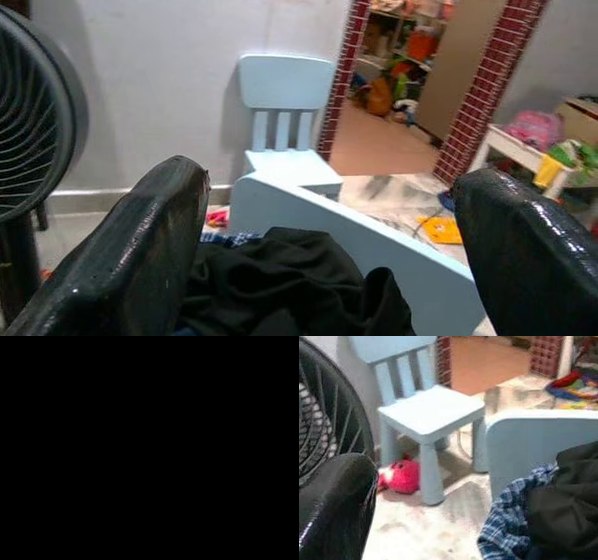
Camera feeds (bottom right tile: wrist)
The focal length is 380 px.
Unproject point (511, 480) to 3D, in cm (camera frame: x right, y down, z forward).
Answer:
(9.8, 4.9, 57.8)

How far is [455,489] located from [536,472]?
918mm

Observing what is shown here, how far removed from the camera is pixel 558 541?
336 mm

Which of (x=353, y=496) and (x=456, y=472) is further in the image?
(x=456, y=472)

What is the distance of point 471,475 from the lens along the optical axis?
1.46 metres

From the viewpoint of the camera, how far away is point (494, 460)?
57.0cm

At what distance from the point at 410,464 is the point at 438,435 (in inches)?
7.28

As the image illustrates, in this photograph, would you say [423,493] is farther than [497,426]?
Yes

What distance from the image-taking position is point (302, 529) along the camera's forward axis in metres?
0.07

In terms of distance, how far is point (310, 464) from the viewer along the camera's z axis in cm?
35.1

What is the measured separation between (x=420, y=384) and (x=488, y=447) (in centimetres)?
93.3

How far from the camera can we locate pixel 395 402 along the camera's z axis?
136.4 cm

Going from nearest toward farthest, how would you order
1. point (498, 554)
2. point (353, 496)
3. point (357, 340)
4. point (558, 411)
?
point (353, 496) < point (498, 554) < point (558, 411) < point (357, 340)

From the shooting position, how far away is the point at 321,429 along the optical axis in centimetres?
34.6

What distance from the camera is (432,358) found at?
1461 mm

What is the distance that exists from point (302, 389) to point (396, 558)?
0.92 meters

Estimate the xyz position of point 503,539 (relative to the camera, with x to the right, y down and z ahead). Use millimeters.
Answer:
(59, 97, 398)

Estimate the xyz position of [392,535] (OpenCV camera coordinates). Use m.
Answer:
(-0.177, 0.280, 1.224)

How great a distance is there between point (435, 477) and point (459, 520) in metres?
0.16

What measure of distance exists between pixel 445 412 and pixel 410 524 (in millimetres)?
392

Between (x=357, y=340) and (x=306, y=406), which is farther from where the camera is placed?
(x=357, y=340)

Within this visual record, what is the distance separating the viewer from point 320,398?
0.34 m

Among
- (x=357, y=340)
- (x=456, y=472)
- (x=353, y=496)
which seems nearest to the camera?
(x=353, y=496)
